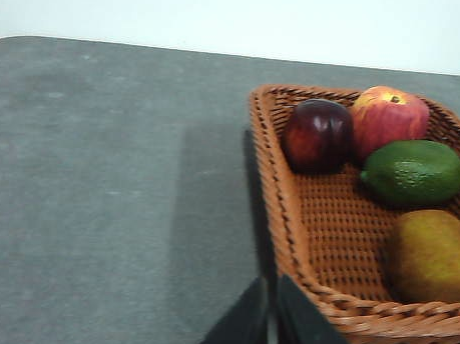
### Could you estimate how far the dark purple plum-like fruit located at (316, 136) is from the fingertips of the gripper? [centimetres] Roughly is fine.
26 centimetres.

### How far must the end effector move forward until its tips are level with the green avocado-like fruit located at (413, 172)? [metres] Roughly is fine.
0.22 metres.

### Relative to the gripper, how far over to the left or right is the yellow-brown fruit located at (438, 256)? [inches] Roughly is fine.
Right by 4 inches.

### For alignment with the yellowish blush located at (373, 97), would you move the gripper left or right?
Right.

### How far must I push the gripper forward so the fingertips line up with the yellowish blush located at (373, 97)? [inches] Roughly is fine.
12 inches.

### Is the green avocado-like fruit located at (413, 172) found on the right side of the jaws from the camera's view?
Yes.

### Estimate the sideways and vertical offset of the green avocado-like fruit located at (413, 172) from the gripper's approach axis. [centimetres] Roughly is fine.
Right by 11 centimetres, down by 4 centimetres.

